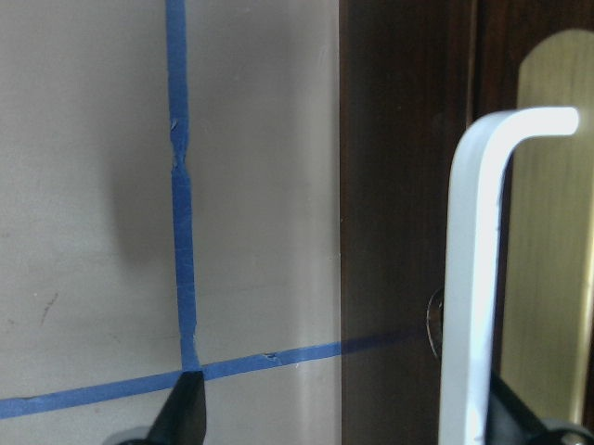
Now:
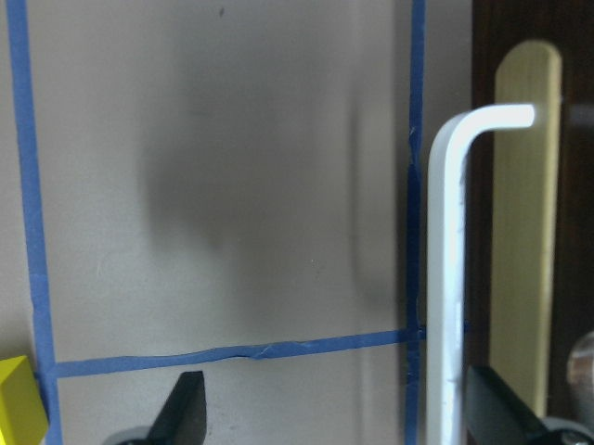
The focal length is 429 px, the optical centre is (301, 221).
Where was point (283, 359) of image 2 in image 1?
[3, 420]
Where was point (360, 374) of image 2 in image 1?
[120, 428]
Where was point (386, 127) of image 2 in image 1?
[136, 119]
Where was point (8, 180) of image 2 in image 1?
out of view
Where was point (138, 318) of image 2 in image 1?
out of view
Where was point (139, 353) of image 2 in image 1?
out of view
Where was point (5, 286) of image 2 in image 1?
out of view
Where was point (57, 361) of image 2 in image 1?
out of view
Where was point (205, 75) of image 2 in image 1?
out of view
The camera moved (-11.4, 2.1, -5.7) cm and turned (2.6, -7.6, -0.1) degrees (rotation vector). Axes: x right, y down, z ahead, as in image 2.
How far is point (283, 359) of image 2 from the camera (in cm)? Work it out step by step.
Same point in image 1: (3, 420)
Lens distortion: small
Without the rotation = (3, 420) rotated by (-2.6, 7.6, 0.1) degrees = (75, 427)
Disparity in x = 75 − 283 = -208 px
Pixels from centre = 75 − 301 = -226 px
Depth = (focal length × move right − pixels from centre × move ahead) ÷ disparity = (429 × (-11.4) − (-226) × (-5.7)) ÷ (-208) = (-4890.6 − 1288.2) ÷ (-208) = -6178.8 ÷ (-208) = 29.7 cm
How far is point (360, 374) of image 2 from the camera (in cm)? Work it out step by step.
Same point in image 1: (120, 428)
Lens distortion: small
Without the rotation = (120, 428) rotated by (-2.6, 7.6, 0.1) degrees = (180, 442)
Disparity in x = 180 − 360 = -180 px
Pixels from centre = 180 − 301 = -121 px
Depth = (focal length × move right − pixels from centre × move ahead) ÷ disparity = (429 × (-11.4) − (-121) × (-5.7)) ÷ (-180) = (-4890.6 − 689.7) ÷ (-180) = -5580.3 ÷ (-180) = 31.0 cm
